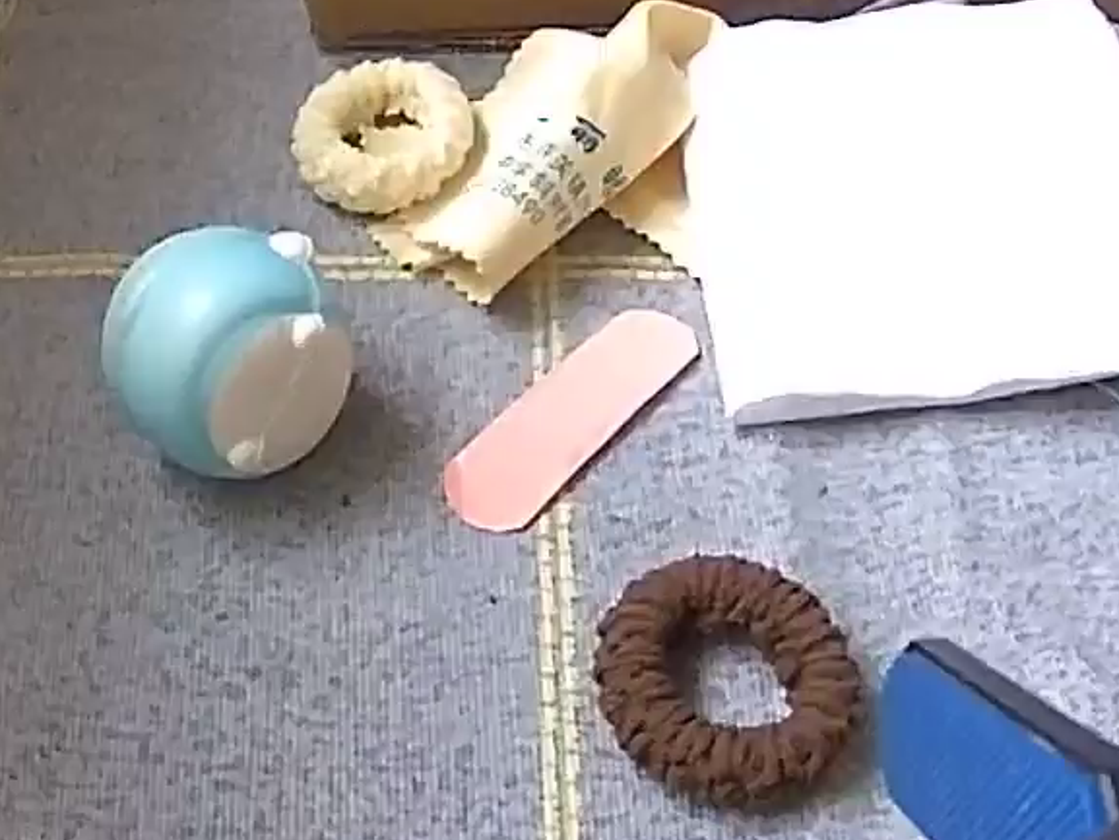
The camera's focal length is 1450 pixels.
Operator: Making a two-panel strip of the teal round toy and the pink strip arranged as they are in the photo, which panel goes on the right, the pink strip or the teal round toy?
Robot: the pink strip
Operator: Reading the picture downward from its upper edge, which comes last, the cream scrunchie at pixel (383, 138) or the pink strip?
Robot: the pink strip
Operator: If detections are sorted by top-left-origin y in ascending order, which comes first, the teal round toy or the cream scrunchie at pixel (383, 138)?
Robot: the cream scrunchie
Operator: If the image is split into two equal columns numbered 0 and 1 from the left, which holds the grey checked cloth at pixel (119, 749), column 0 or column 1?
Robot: column 0
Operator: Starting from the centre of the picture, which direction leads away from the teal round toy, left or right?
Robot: right
